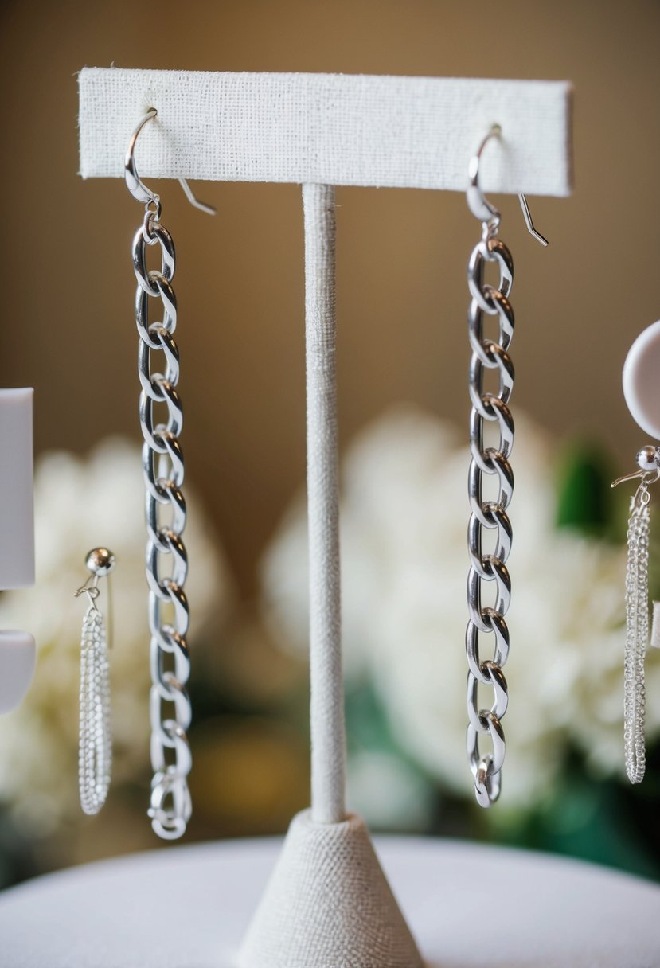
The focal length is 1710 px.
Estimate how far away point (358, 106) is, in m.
0.192
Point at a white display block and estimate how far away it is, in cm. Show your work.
Location: (326, 130)
Opposite edges: (82, 118), (570, 138)
Span in the image = sqrt((570 - 82)^2 + (138 - 118)^2) = 488 px
Actual span: about 5.5 cm
Distance = focal length * actual span / span in the image = 1710 * 5.5 / 488 = 19.3 cm
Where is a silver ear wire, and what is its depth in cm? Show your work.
Location: (483, 201)
Opposite edges: (474, 155), (542, 245)
Span in the image = sqrt((542 - 474)^2 + (245 - 155)^2) = 113 px
Actual span: about 1.2 cm
Distance = focal length * actual span / span in the image = 1710 * 1.2 / 113 = 18.2 cm
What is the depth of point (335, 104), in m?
0.193
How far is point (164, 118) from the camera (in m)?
0.198
